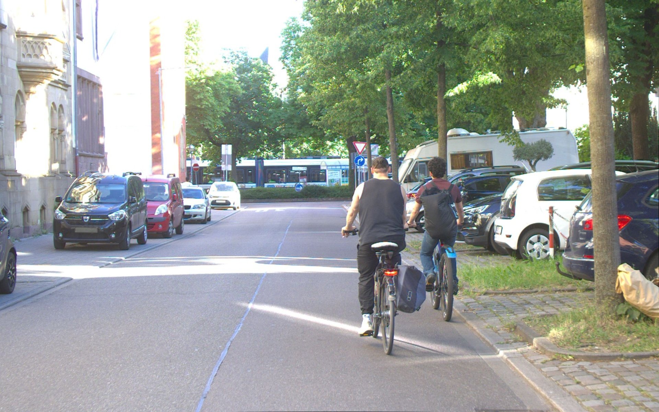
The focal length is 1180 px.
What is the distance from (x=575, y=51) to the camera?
999 inches

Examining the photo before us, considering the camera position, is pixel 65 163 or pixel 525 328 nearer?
pixel 525 328

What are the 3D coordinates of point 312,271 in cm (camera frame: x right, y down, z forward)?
(-23, 113, 1905)

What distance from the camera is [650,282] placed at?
33.8 feet

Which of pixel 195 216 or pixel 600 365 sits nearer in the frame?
pixel 600 365

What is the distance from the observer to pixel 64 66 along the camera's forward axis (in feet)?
103

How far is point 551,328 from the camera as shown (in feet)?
36.5

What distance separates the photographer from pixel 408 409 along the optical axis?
313 inches

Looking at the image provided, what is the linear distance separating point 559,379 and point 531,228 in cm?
1003

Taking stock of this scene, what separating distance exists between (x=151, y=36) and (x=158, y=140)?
5.43 meters

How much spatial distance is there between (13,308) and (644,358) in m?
8.39

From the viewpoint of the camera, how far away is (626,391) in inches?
328

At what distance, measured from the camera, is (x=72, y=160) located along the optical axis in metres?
37.4

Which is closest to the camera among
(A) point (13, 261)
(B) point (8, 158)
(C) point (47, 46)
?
(A) point (13, 261)

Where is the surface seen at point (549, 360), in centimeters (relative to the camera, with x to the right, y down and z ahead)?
(184, 130, 974)

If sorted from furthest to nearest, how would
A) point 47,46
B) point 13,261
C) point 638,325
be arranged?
point 47,46 > point 13,261 > point 638,325

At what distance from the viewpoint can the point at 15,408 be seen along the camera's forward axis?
823 cm

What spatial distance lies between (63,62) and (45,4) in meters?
2.34

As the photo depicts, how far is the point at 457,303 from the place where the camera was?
12688mm

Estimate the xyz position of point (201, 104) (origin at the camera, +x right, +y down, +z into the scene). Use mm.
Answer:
(-8162, -6282, 76155)

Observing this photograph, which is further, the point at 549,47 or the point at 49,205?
the point at 49,205

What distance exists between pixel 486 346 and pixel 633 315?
54.4 inches

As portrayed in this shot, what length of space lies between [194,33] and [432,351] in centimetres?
6165
